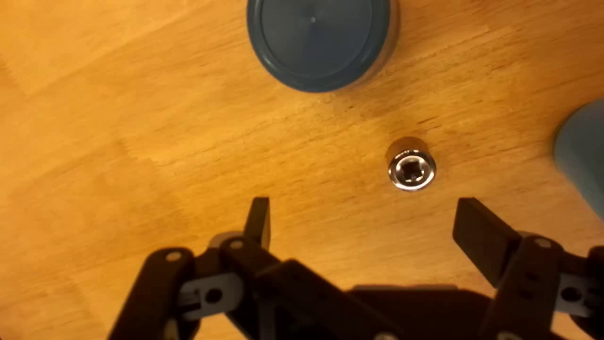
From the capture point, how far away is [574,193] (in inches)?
8.52

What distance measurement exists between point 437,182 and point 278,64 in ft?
0.469

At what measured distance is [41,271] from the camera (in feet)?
1.108

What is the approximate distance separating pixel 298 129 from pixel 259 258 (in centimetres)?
14.2

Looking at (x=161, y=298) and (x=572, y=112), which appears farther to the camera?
(x=572, y=112)

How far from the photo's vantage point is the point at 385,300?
91 millimetres

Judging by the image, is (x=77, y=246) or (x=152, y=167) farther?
(x=77, y=246)

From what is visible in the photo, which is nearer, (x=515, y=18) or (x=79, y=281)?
(x=515, y=18)

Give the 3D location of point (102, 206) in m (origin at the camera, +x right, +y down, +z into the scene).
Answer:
(-0.171, 0.030, 0.294)

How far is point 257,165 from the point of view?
0.252 m

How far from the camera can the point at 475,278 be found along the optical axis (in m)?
0.250

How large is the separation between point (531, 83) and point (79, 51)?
0.980ft

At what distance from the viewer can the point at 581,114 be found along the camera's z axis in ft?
0.640

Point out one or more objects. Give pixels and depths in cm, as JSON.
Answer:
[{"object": "cup", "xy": [585, 156], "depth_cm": 17.7}]

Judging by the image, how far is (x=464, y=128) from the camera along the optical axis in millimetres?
216

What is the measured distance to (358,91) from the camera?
0.724 ft

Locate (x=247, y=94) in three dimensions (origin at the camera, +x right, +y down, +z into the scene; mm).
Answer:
(-38, -53, 235)

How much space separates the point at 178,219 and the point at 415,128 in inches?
7.73
